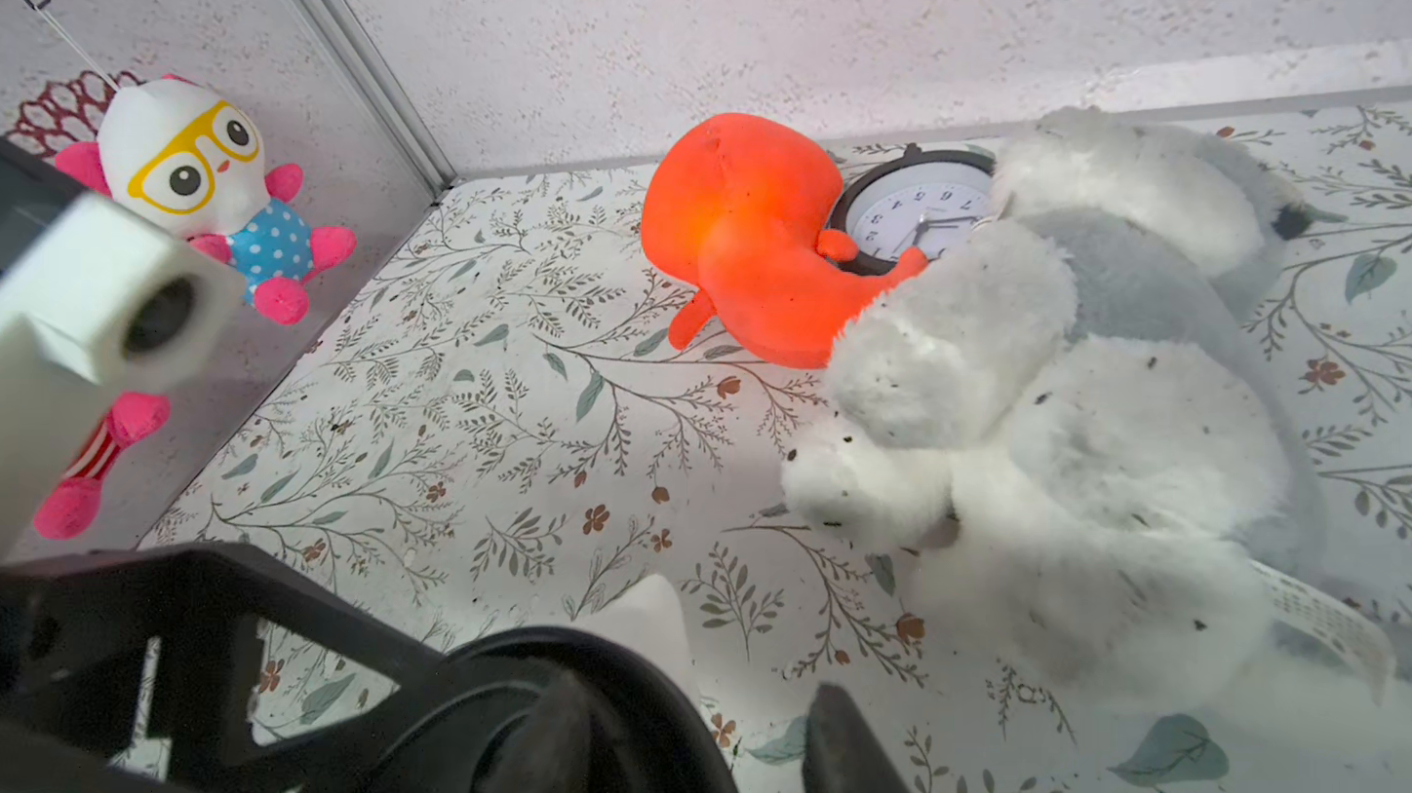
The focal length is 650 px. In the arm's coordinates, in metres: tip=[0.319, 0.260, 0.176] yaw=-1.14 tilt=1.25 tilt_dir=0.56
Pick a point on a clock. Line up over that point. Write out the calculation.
Clock: at (916, 201)
Where the gripper would land: (725, 748)
Offset right in the picture ≈ 0.077 m
Offset up in the picture ≈ 0.316 m
Picture right, in the arm's axes = (cos(yaw), sin(yaw)) = (cos(-1.14), sin(-1.14)) = (0.418, -0.909)
Picture up, in the arm's axes = (-sin(yaw), cos(yaw)) = (0.909, 0.418)
Move = offset right × picture right + offset up × picture up = 0.077 × (0.418, -0.909) + 0.316 × (0.909, 0.418) = (0.319, 0.062) m
Goal = tip + move = (0.319, 0.260) + (0.319, 0.062) = (0.638, 0.322) m
Length of the move = √(0.319² + 0.062²) = 0.325 m
Lined up already (within 0.02 m)? 0.325 ≥ 0.02, so no
